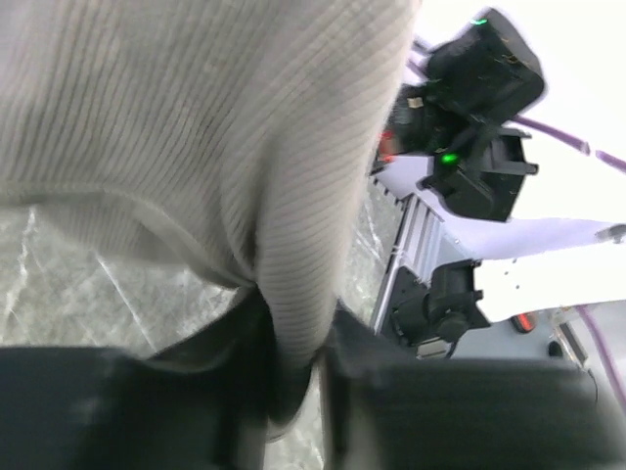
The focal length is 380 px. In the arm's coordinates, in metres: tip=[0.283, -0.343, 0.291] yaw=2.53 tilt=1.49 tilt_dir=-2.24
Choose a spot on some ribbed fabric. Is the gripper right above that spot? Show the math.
Ribbed fabric: pixel (245, 147)
Spot straight below the gripper: (133, 396)
Offset right in the picture ~ -0.048 m, ignoring height (the point only appears right of the landing spot because of the viewpoint)
Offset up in the picture ~ -0.003 m
Picture right, in the arm's axes = (cos(yaw), sin(yaw)) = (cos(2.53), sin(2.53)) = (-0.819, 0.574)
Picture up, in the arm's axes = (-sin(yaw), cos(yaw)) = (-0.574, -0.819)
Move = offset right * picture right + offset up * picture up = -0.048 * (-0.819, 0.574) + (-0.003) * (-0.574, -0.819) = (0.041, -0.025) m
Target = tip + move = (0.283, -0.343) + (0.041, -0.025) = (0.324, -0.368) m
Length of the move = sqrt(0.041**2 + (-0.025)**2) = 0.048 m
Lined up (within 0.02 m)? 0.048 >= 0.02, so no
